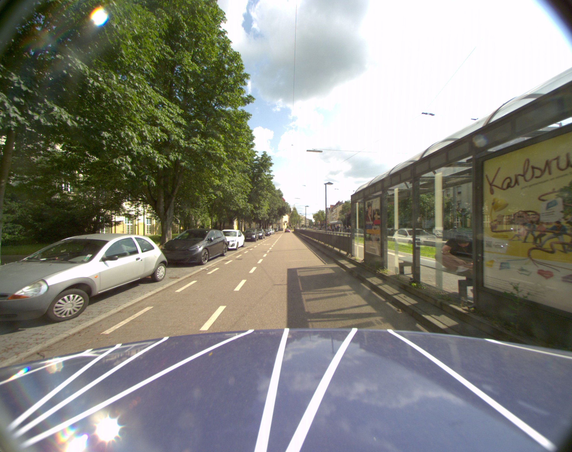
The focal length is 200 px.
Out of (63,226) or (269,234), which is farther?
(269,234)

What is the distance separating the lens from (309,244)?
1845 centimetres

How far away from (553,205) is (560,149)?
0.53 m

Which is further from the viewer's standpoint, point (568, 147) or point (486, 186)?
point (486, 186)

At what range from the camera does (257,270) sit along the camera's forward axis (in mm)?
8005

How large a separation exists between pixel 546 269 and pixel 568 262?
18 cm

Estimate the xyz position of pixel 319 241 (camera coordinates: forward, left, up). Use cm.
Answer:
(1656, -269, -112)

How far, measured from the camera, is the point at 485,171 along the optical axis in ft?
8.68

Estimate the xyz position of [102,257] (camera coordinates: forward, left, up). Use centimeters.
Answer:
(423, 389, -60)

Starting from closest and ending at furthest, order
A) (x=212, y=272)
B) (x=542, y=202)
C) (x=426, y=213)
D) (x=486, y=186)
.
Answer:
(x=542, y=202) < (x=486, y=186) < (x=212, y=272) < (x=426, y=213)

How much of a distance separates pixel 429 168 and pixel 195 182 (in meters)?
16.1

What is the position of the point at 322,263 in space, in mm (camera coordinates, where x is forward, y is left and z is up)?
(8823, -1543, -1565)

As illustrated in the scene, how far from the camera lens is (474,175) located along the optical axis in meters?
2.76

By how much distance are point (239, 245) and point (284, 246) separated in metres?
3.83

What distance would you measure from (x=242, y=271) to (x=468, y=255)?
21.8 ft

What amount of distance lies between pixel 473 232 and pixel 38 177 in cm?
1731

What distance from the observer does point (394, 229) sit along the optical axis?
4.90 m

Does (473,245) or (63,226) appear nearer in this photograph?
(473,245)

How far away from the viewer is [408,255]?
11.1 metres

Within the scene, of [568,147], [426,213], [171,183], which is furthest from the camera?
[426,213]

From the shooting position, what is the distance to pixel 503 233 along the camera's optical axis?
7.95ft

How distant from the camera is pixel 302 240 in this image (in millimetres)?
24268

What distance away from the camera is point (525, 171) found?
2.21 meters
